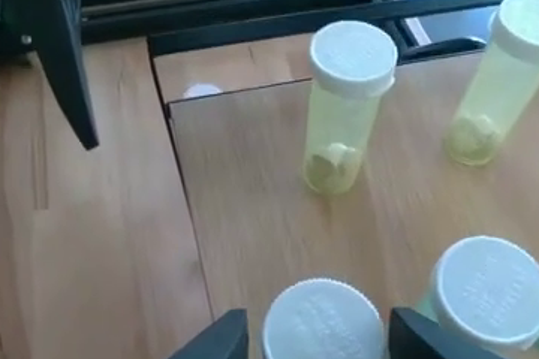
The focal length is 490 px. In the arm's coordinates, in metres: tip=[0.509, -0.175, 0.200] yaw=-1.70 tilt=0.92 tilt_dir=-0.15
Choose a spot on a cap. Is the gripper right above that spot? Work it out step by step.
Cap: pixel (491, 298)
Spot straight below the gripper: (328, 327)
Gap right in the picture: about 0.036 m
Gap up in the picture: about 0.005 m
Picture right, in the arm's axes = (cos(yaw), sin(yaw)) = (cos(-1.70), sin(-1.70)) = (-0.129, -0.992)
Picture up, in the arm's axes = (-sin(yaw), cos(yaw)) = (0.992, -0.129)
Move = gap right * picture right + gap up * picture up = 0.036 * (-0.129, -0.992) + 0.005 * (0.992, -0.129) = (0.000, -0.036) m
Goal = tip + move = (0.509, -0.175) + (0.000, -0.036) = (0.509, -0.211) m
Length of the move = sqrt(0.000^2 + (-0.036)^2) = 0.036 m
Lined up (within 0.02 m)? 0.036 >= 0.02, so no
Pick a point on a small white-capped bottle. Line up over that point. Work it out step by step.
Small white-capped bottle: pixel (352, 48)
Spot straight below the gripper: (328, 327)
Gap right in the picture: about 0.011 m
Gap up in the picture: about 0.086 m
Picture right, in the arm's axes = (cos(yaw), sin(yaw)) = (cos(-1.70), sin(-1.70)) = (-0.129, -0.992)
Picture up, in the arm's axes = (-sin(yaw), cos(yaw)) = (0.992, -0.129)
Move = gap right * picture right + gap up * picture up = 0.011 * (-0.129, -0.992) + 0.086 * (0.992, -0.129) = (0.084, -0.022) m
Goal = tip + move = (0.509, -0.175) + (0.084, -0.022) = (0.593, -0.197) m
Length of the move = sqrt(0.084^2 + (-0.022)^2) = 0.087 m
Already lined up (within 0.02 m)? 0.087 >= 0.02, so no
